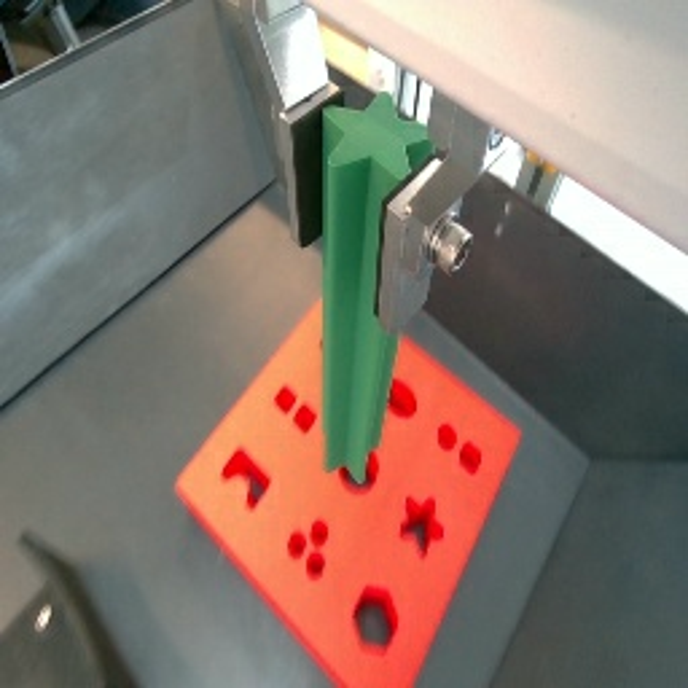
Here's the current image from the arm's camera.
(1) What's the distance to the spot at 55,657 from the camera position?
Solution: The camera is 13.8 in from the spot at 55,657.
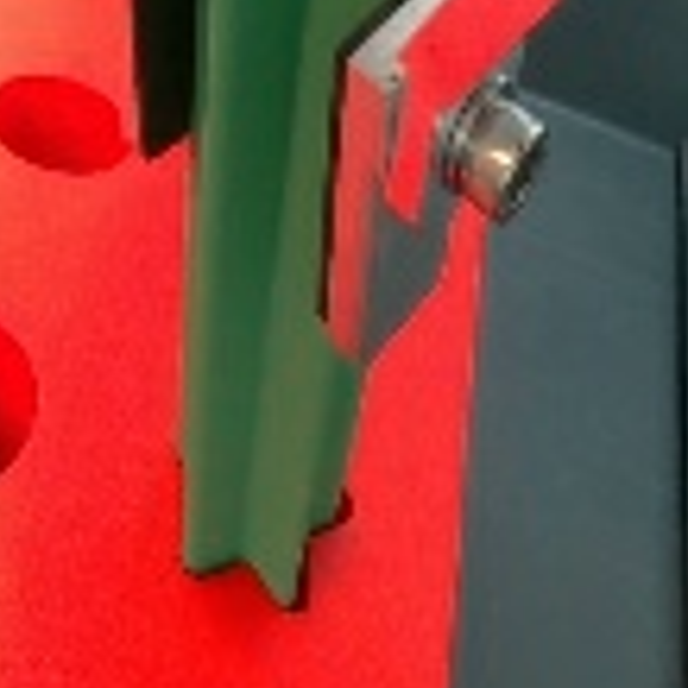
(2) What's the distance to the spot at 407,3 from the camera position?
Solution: The camera is 4.4 in from the spot at 407,3.
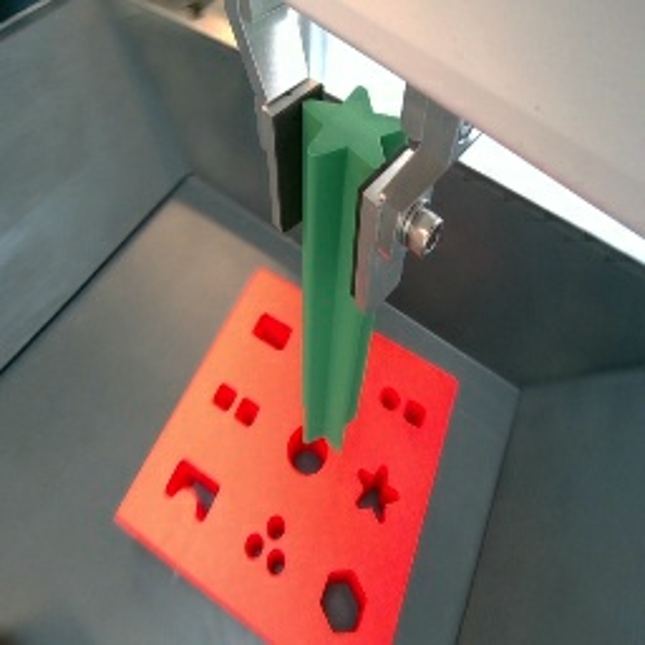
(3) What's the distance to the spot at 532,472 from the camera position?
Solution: The camera is 14.6 in from the spot at 532,472.
